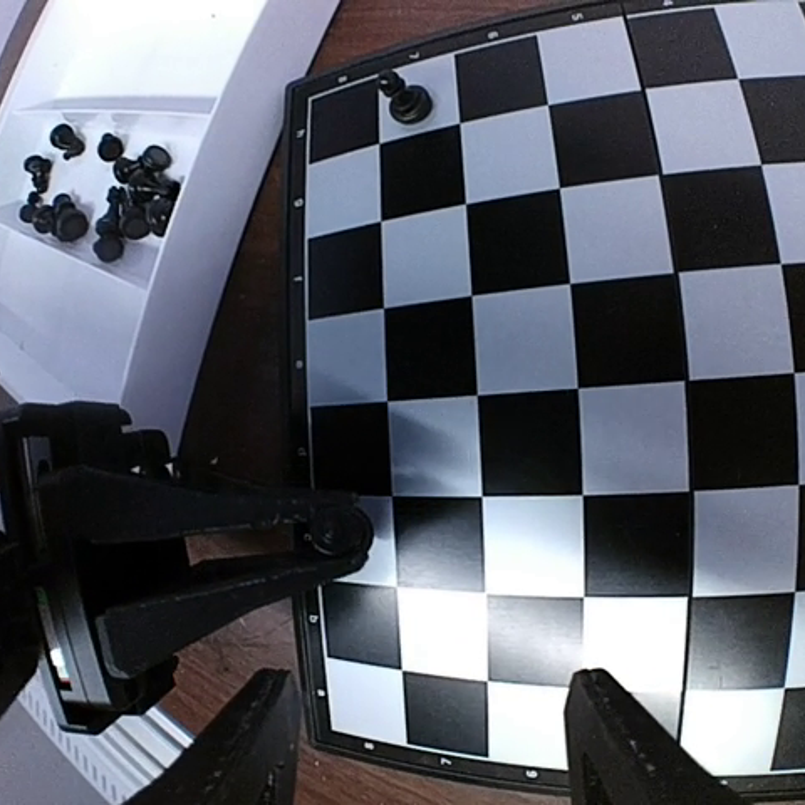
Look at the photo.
What left-right shift would put the TCP in line with the board located at 612,376? Roughly is fine. Right: 5 cm.
Project the fingertip-to-board located at 612,376 vector onto the approach axis: how long is it? Roughly is fine. 9 cm.
Shift needed to aim at the black pawn located at 411,104, excluding any forward motion? Roughly is fine. Left: 1 cm, then up: 11 cm.
how far do the fingers have to go forward to get to the white tray located at 188,76
Roughly is fine. 25 cm.
What's the horizontal offset of the white tray located at 188,76 from the tool tip in this view? Roughly is fine. Left: 13 cm.
How far forward, along the gripper's axis, is the black pawn located at 411,104 from the tips of the jaws? Roughly is fine. 14 cm.
